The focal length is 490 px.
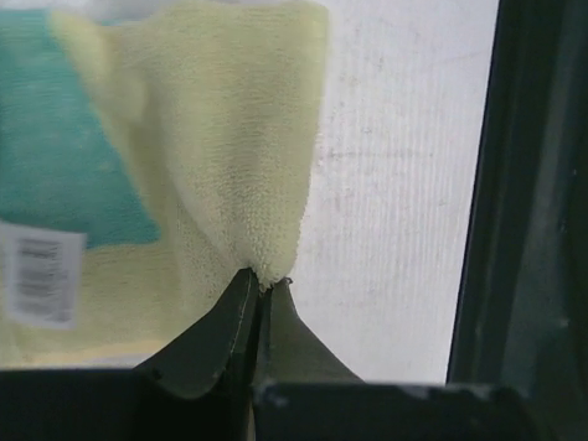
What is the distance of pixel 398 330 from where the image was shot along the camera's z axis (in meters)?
0.25

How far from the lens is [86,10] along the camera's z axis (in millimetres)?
172

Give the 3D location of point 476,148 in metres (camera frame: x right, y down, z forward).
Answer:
(0.091, -0.036, 0.245)

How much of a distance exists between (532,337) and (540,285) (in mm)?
32

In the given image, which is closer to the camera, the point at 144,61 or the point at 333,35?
the point at 144,61

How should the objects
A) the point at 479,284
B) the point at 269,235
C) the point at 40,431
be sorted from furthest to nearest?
1. the point at 479,284
2. the point at 269,235
3. the point at 40,431

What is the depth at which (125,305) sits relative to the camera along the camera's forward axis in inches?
6.82

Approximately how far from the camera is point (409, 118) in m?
0.23

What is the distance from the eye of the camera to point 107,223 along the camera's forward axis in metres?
0.17

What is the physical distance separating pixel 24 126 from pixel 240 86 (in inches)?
2.84

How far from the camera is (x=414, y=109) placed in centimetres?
22.8

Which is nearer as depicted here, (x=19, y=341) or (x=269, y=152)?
(x=269, y=152)

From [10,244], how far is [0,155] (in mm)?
30

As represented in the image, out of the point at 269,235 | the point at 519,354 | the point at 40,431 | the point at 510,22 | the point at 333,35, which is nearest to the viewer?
the point at 40,431

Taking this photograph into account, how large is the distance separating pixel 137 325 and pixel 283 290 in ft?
0.25

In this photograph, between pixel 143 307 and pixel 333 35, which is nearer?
pixel 143 307

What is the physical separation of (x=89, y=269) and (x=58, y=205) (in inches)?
0.97

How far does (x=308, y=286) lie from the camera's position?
0.23m

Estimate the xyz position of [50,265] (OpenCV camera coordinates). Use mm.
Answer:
(-85, 16, 165)

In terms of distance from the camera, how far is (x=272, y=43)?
0.15m

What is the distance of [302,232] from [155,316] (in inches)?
3.01

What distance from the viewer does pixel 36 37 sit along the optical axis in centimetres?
15.3

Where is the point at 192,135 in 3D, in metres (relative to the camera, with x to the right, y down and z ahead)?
(-0.031, -0.026, 0.150)
